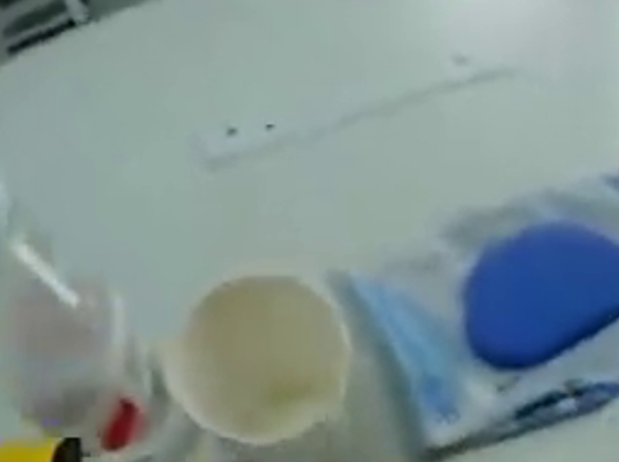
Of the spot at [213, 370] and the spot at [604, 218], the spot at [213, 370] is higher.
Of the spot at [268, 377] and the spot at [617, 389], the spot at [268, 377] is higher.
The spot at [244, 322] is 2.7in above the tabletop.
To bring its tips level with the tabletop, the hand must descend 4.5in.
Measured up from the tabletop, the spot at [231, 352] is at 2.3in.
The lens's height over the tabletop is 9.2in.
